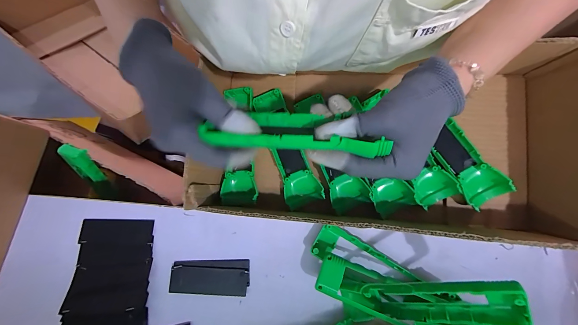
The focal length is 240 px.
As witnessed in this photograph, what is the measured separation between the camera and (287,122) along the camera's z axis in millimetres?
232

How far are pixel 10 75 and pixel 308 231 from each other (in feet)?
5.272

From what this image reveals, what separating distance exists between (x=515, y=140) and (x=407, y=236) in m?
0.192

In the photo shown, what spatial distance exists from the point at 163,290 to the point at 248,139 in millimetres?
223

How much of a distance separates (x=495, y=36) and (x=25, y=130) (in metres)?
0.502

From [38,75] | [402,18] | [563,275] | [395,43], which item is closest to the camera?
[402,18]

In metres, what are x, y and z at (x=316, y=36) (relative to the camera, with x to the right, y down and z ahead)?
(0.021, -0.096, 0.186)

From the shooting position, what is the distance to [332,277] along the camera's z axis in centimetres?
25.5

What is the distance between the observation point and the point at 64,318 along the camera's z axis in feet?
0.902

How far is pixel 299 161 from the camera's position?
0.342 m

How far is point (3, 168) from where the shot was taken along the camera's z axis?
283 mm

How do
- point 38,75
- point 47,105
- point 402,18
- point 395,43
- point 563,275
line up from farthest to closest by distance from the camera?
point 38,75, point 47,105, point 563,275, point 395,43, point 402,18

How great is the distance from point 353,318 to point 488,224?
0.210 m

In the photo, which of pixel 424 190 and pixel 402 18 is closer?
pixel 402 18

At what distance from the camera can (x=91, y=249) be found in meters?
0.300

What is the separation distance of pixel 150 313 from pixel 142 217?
0.366ft

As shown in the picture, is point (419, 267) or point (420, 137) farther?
point (419, 267)

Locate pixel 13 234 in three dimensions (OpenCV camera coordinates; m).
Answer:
(-0.345, 0.091, 0.307)

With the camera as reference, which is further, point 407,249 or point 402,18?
point 407,249

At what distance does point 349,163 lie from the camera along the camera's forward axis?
19.9 centimetres

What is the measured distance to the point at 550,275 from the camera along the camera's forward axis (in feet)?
0.923

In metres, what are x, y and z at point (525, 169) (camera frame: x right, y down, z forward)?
(0.303, 0.009, 0.314)

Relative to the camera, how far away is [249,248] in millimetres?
302
